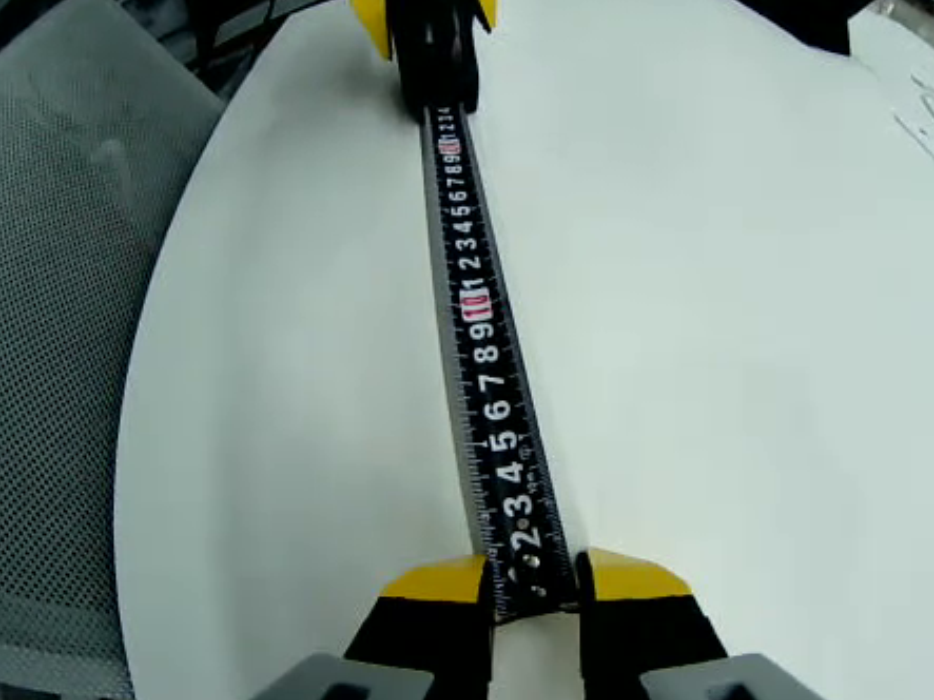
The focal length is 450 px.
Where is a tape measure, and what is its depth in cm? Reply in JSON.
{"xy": [502, 467], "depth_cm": 13.1}
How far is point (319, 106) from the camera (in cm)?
26.1
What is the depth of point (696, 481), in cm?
13.4
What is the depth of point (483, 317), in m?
0.157
